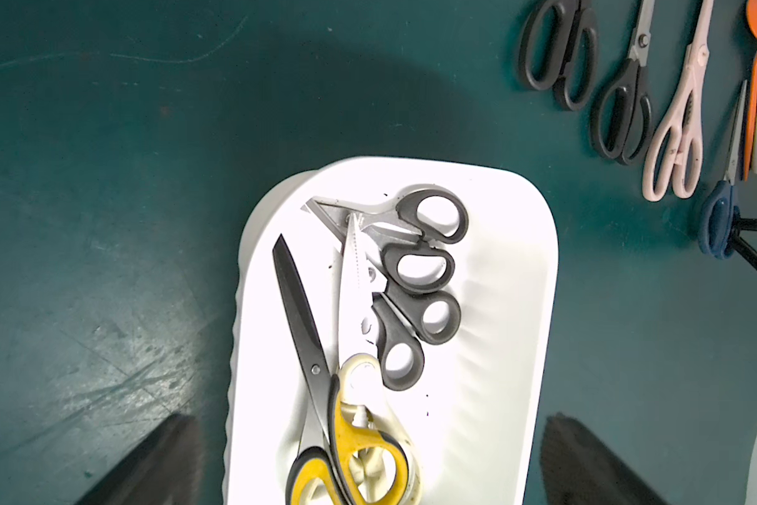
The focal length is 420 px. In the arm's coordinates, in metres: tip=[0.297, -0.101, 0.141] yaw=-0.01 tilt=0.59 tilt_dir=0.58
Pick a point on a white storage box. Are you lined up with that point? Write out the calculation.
White storage box: at (493, 360)
Where the gripper would land: (245, 276)
Error right in the picture ≈ 0.130 m
Error up in the picture ≈ -0.057 m
Picture right, in the arm's axes = (cos(yaw), sin(yaw)) = (cos(-0.01), sin(-0.01)) = (1.000, -0.010)
Picture up, in the arm's axes = (-sin(yaw), cos(yaw)) = (0.010, 1.000)
Move = error right × picture right + error up × picture up = 0.130 × (1.000, -0.010) + (-0.057) × (0.010, 1.000) = (0.129, -0.058) m
Goal = tip + move = (0.297, -0.101) + (0.129, -0.058) = (0.426, -0.159) m
Distance to move = √(0.129² + (-0.058)²) = 0.141 m
Lined up (within 0.02 m)? 0.141 ≥ 0.02, so no
